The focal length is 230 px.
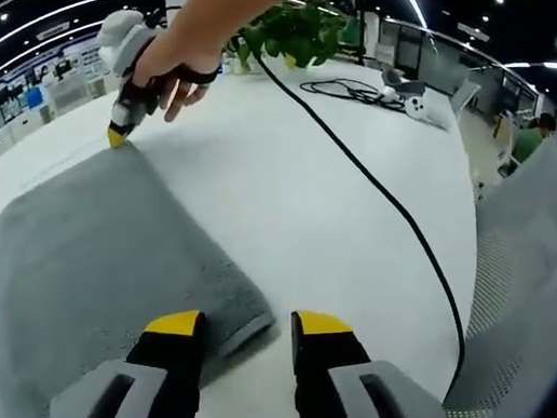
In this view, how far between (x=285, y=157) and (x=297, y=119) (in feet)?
0.47

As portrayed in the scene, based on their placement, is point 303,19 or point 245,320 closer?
point 245,320

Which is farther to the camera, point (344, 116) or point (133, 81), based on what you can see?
point (344, 116)

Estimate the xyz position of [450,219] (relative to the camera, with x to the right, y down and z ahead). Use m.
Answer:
(0.200, 0.012, 0.210)

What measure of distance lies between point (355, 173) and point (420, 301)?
16.5 centimetres

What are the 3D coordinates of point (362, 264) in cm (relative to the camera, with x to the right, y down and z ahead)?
(6.5, 4.2, 16.6)

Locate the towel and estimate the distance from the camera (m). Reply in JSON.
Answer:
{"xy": [92, 259], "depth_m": 0.144}

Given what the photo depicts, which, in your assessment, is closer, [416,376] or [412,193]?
[416,376]

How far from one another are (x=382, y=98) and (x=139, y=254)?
25.21 inches

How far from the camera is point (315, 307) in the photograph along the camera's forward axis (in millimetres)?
139

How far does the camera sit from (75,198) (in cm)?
20.0

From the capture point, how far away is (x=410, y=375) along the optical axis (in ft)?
0.33

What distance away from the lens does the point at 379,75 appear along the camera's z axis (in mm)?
1092

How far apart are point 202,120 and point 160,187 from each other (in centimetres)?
19.8

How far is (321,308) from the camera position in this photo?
0.456 feet

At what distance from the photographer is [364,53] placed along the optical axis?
1.47 metres

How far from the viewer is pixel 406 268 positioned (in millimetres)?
163

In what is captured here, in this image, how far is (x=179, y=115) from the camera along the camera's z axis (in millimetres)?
397
